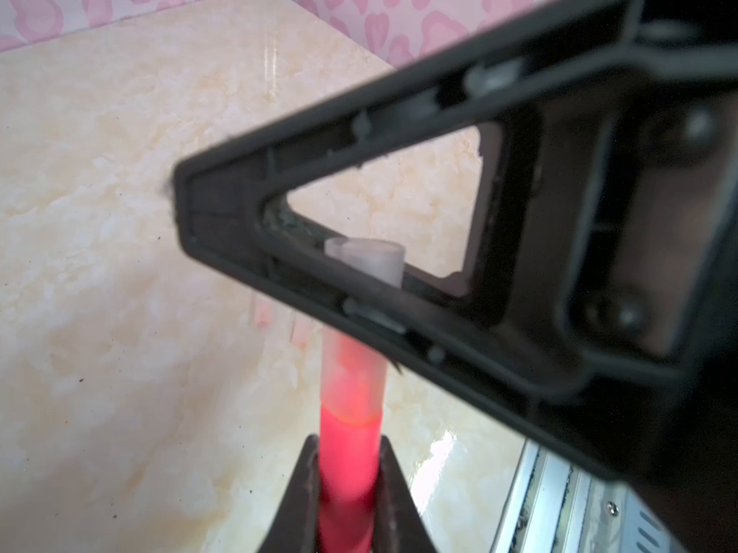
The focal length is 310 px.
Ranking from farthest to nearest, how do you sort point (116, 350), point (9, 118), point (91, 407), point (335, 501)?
1. point (9, 118)
2. point (116, 350)
3. point (91, 407)
4. point (335, 501)

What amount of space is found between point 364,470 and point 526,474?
10.74 inches

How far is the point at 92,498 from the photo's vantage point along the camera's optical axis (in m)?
0.188

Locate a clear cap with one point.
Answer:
[351,378]

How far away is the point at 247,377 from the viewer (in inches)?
9.82

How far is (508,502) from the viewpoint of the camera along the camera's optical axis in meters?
0.263

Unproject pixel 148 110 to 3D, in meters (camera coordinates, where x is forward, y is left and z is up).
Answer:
(0.356, 0.270, 0.189)

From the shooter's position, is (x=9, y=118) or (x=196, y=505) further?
(x=9, y=118)

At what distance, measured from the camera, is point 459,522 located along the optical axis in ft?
0.803

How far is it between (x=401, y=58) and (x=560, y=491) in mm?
649

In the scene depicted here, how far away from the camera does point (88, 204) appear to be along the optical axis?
0.280 meters

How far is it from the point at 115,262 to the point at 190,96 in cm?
24.2

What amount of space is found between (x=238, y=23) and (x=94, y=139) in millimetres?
318

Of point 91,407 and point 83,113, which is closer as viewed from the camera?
point 91,407

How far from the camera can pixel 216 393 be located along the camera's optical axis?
23.7 cm

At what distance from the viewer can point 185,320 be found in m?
0.256

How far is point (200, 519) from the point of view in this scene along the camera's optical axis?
0.656 feet

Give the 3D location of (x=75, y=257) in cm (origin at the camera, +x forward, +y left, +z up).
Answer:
(25.4, 26.0, 1.6)
